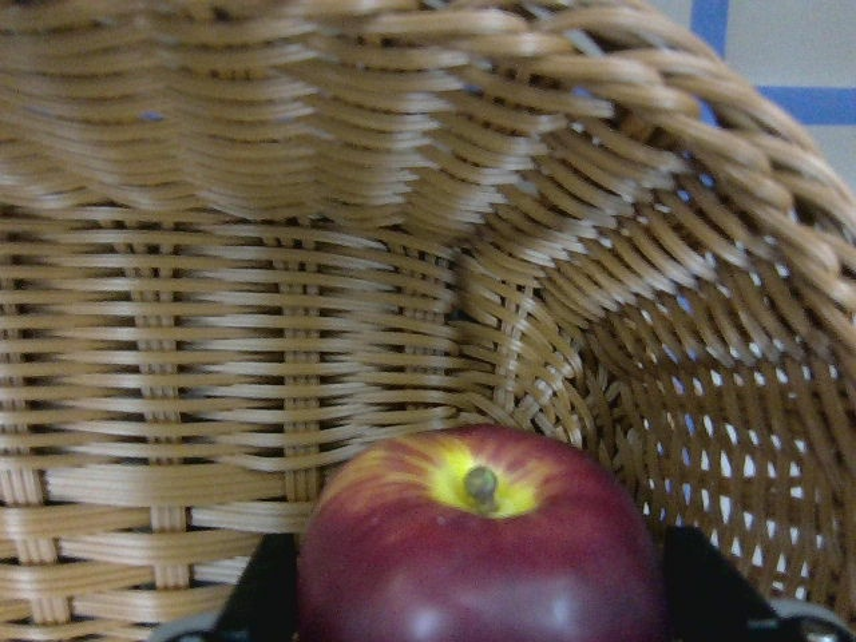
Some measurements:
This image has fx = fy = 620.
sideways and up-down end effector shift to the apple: 0 cm to the left / 2 cm up
